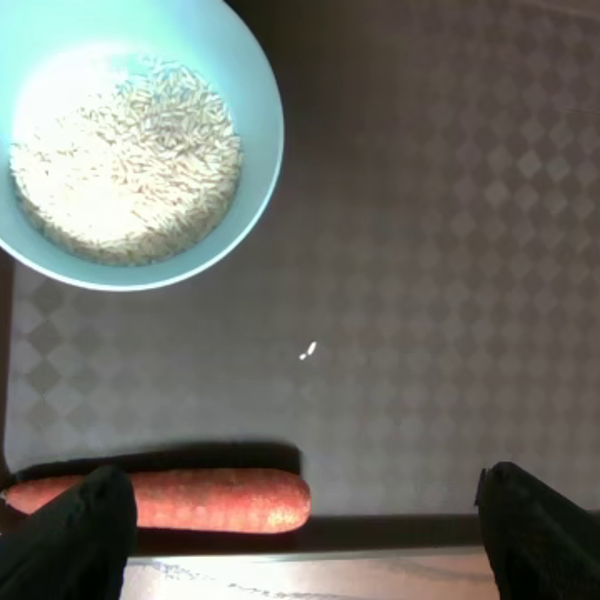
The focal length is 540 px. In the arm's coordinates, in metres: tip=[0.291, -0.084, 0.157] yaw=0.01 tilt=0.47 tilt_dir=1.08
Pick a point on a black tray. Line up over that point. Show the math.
Black tray: at (467, 247)
Spot straight below the gripper: (216, 357)
Offset right in the picture ≈ 0.127 m
Offset up in the picture ≈ 0.054 m
Picture right, in the arm's axes = (cos(yaw), sin(yaw)) = (cos(0.01), sin(0.01)) = (1.000, 0.010)
Picture up, in the arm's axes = (-sin(yaw), cos(yaw)) = (-0.010, 1.000)
Move = offset right × picture right + offset up × picture up = 0.127 × (1.000, 0.010) + 0.054 × (-0.010, 1.000) = (0.126, 0.055) m
New position = tip + move = (0.291, -0.084) + (0.126, 0.055) = (0.417, -0.029) m
Length of the move = √(0.126² + 0.055²) = 0.137 m
Already lined up (within 0.02 m)? 0.137 ≥ 0.02, so no
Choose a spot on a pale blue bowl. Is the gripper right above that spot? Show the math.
Pale blue bowl: at (15, 32)
Spot straight below the gripper: (216, 357)
Offset right in the picture ≈ -0.077 m
Offset up in the picture ≈ 0.127 m
Picture right, in the arm's axes = (cos(yaw), sin(yaw)) = (cos(0.01), sin(0.01)) = (1.000, 0.010)
Picture up, in the arm's axes = (-sin(yaw), cos(yaw)) = (-0.010, 1.000)
Move = offset right × picture right + offset up × picture up = -0.077 × (1.000, 0.010) + 0.127 × (-0.010, 1.000) = (-0.078, 0.126) m
New position = tip + move = (0.291, -0.084) + (-0.078, 0.126) = (0.213, 0.042) m
Length of the move = √((-0.078)² + 0.126²) = 0.148 m
Lined up (within 0.02 m)? 0.148 ≥ 0.02, so no
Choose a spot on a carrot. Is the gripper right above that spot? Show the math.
Carrot: at (240, 500)
Spot straight below the gripper: (216, 357)
Offset right in the picture ≈ 0.008 m
Offset up in the picture ≈ -0.060 m
Picture right, in the arm's axes = (cos(yaw), sin(yaw)) = (cos(0.01), sin(0.01)) = (1.000, 0.010)
Picture up, in the arm's axes = (-sin(yaw), cos(yaw)) = (-0.010, 1.000)
Move = offset right × picture right + offset up × picture up = 0.008 × (1.000, 0.010) + (-0.060) × (-0.010, 1.000) = (0.009, -0.060) m
New position = tip + move = (0.291, -0.084) + (0.009, -0.060) = (0.300, -0.144) m
Length of the move = √(0.009² + (-0.060)²) = 0.061 m
Lined up (within 0.02 m)? 0.061 ≥ 0.02, so no
